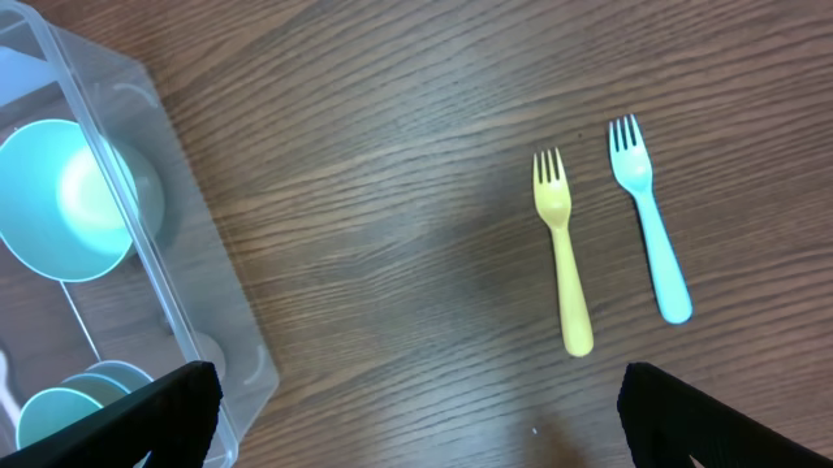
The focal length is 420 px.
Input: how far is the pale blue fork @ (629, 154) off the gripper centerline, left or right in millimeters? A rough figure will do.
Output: 152 millimeters to the right.
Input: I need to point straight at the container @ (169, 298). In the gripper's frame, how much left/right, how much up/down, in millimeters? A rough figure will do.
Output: 150 millimeters to the left; 73 millimeters down.
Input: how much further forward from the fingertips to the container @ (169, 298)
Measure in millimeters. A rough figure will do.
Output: 144 millimeters.
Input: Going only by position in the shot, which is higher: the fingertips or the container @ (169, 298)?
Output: The container @ (169, 298).
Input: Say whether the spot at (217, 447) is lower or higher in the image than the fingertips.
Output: Lower.
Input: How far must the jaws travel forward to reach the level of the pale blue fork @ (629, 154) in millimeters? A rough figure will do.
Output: 223 millimeters.
